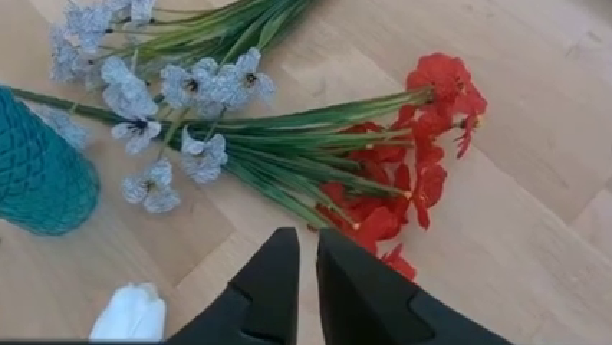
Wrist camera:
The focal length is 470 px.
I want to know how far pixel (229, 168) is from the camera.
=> Roughly 27.1 cm.
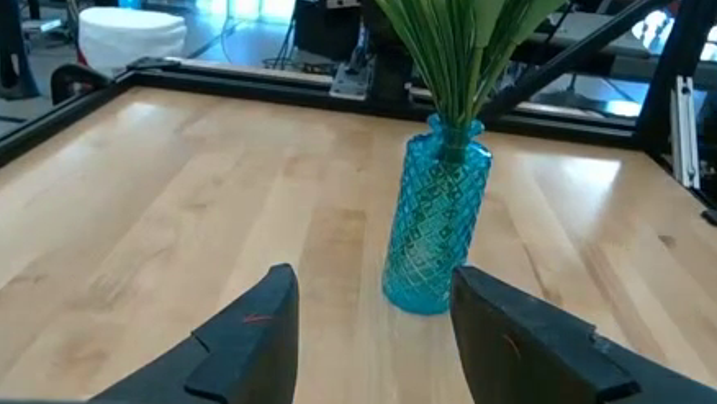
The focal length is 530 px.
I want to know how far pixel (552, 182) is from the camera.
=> Roughly 61.2 cm.
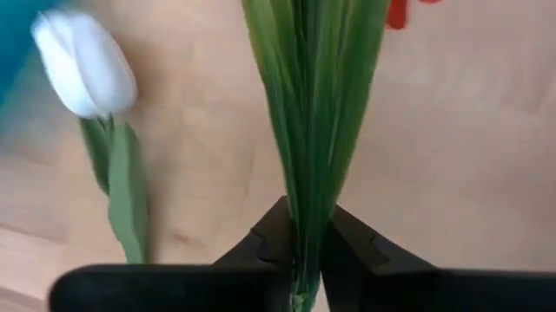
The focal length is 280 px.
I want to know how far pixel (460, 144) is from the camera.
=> Roughly 13.6 cm.
